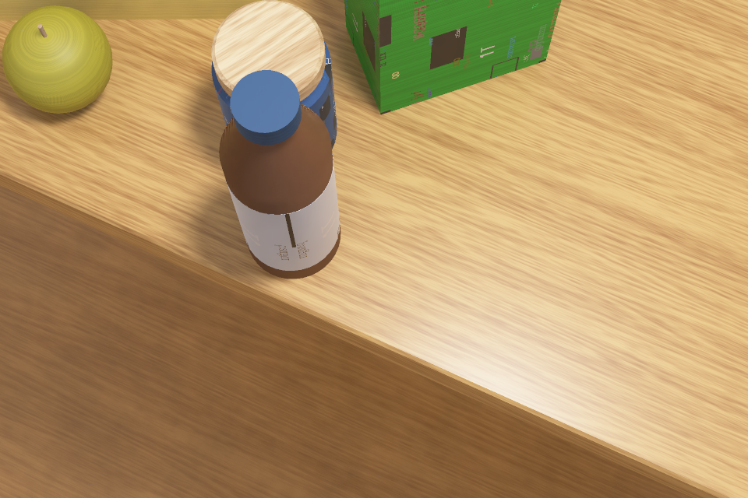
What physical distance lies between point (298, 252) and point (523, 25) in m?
0.17

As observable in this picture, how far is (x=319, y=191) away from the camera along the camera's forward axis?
1.895ft

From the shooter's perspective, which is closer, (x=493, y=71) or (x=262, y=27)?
(x=262, y=27)

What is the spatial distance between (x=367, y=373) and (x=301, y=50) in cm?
92.7

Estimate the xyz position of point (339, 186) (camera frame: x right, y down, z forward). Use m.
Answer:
(-0.020, -0.036, 0.694)

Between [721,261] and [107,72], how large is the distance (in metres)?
0.36

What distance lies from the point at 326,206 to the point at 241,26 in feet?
0.33

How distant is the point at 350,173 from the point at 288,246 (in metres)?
0.09

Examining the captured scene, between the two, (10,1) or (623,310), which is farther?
(10,1)

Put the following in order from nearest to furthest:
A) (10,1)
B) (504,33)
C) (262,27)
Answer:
(262,27) < (504,33) < (10,1)

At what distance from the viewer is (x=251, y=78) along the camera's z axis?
0.53 meters

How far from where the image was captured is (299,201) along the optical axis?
0.57 m

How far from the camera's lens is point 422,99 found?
70.7 centimetres

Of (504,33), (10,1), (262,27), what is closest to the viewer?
(262,27)

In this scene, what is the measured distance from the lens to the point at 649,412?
0.65 m

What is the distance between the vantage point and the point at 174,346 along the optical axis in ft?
4.96

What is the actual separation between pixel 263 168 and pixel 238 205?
5.3 centimetres

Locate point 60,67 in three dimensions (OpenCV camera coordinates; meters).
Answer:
(-0.171, -0.099, 0.663)

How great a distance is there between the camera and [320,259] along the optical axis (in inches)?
26.03

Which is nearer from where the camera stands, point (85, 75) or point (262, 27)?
point (262, 27)

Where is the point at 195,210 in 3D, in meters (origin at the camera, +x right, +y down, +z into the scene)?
(-0.101, -0.022, 0.690)

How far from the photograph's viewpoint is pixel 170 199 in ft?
2.27

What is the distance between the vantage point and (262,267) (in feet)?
2.22
